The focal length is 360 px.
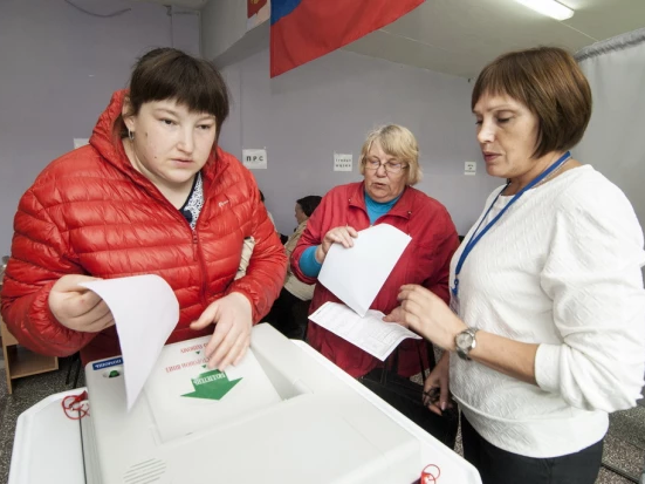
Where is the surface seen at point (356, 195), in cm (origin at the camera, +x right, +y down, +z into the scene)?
(12, -17, 133)

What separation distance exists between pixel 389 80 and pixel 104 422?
4.48m

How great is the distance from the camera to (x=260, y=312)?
80cm

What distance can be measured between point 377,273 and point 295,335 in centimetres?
188

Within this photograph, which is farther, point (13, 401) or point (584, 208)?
point (13, 401)

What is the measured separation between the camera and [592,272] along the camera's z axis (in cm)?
56

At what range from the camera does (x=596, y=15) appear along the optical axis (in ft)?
9.52

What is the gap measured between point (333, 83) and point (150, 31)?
70.2 inches

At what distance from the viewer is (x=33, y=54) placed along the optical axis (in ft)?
8.55

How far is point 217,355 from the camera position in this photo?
0.60m

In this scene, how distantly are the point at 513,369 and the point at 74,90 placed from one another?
3424 mm

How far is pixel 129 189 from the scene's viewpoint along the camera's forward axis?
0.69 m

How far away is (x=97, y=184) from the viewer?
0.66 meters

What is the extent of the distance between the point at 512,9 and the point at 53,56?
3539mm

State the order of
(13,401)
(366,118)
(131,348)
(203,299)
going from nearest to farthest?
1. (131,348)
2. (203,299)
3. (13,401)
4. (366,118)

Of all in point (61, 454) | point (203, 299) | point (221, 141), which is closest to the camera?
point (61, 454)

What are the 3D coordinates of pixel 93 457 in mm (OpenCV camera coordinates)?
(-311, 292, 476)

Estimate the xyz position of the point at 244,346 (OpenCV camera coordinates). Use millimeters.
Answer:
(-140, 185, 635)

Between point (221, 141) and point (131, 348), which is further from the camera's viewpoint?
point (221, 141)

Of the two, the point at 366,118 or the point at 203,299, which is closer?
the point at 203,299

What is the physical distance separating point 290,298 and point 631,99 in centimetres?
214

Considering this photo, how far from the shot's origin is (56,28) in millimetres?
2658

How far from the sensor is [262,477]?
1.24 feet
